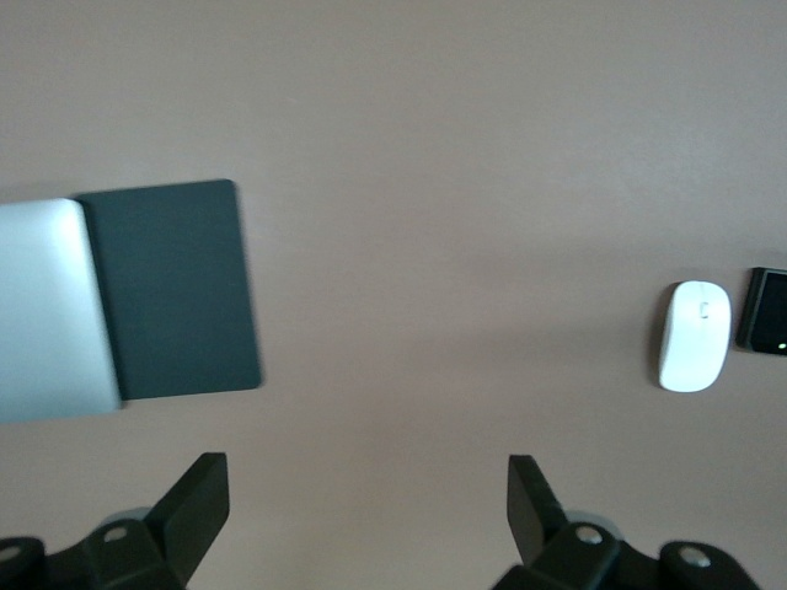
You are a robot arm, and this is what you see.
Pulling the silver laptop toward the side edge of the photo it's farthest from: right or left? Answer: Right
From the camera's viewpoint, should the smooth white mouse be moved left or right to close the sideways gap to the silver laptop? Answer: Left
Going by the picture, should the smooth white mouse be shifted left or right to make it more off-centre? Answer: Right
